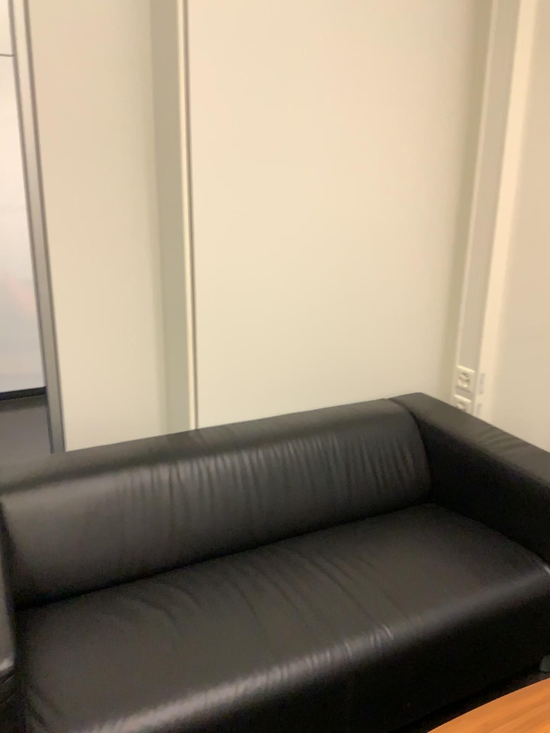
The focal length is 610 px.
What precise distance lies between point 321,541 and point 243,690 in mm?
697

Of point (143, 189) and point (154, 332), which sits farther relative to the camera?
point (154, 332)

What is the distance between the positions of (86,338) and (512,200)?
5.00 ft

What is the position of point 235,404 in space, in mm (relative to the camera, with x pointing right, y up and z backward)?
(-135, -157, -2117)

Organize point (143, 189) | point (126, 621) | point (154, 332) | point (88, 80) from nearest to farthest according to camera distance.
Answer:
point (126, 621), point (88, 80), point (143, 189), point (154, 332)

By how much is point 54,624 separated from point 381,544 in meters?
0.97

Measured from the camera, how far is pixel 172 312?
2.17 m

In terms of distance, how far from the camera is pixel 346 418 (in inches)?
85.4

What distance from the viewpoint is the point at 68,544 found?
1657mm

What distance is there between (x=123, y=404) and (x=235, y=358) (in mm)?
461

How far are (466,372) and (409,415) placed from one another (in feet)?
0.92

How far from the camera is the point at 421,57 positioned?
2.10 metres

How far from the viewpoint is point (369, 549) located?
1879mm

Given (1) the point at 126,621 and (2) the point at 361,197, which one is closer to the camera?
(1) the point at 126,621

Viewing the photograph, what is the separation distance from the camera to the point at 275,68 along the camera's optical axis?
6.15 feet

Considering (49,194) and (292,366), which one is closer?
(49,194)

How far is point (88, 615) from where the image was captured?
153cm

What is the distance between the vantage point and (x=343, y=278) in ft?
7.18

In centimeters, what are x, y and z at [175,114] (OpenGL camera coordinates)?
(-32, 78, -195)

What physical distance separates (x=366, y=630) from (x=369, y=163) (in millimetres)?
1479

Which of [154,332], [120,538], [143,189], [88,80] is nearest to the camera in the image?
[120,538]

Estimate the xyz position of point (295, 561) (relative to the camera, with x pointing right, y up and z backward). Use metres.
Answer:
(0.06, -0.59, -1.79)

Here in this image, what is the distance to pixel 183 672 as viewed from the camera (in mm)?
1321
